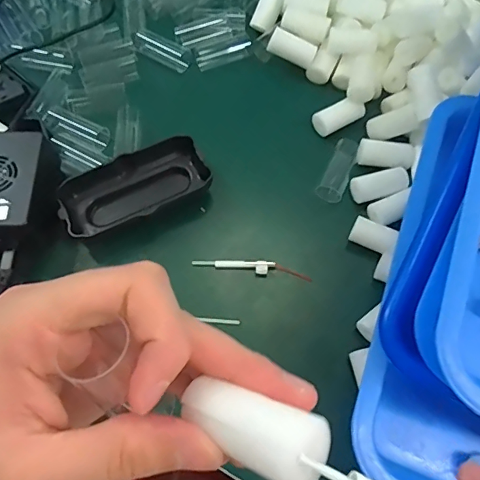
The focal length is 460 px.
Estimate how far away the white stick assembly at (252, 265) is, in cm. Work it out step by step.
Edge pixels: (191, 263), (306, 275)
Real span: about 8.7 cm
Span in pixels = sqrt((306 - 191)^2 + (275 - 263)^2) = 116 px
Depth = focal length * real span / span in pixels = 460 * 8.7 / 116 = 34.5 cm
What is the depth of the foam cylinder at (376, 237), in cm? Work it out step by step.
Edge pixels: (352, 227), (395, 244)
Real span: about 3.4 cm
Span in pixels = sqrt((395 - 352)^2 + (244 - 227)^2) = 46 px
Depth = focal length * real span / span in pixels = 460 * 3.4 / 46 = 34.0 cm
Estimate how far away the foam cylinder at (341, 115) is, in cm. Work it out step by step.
Edge pixels: (314, 128), (363, 103)
Real span: about 4.7 cm
Span in pixels = sqrt((363 - 314)^2 + (128 - 103)^2) = 55 px
Depth = focal length * real span / span in pixels = 460 * 4.7 / 55 = 39.3 cm
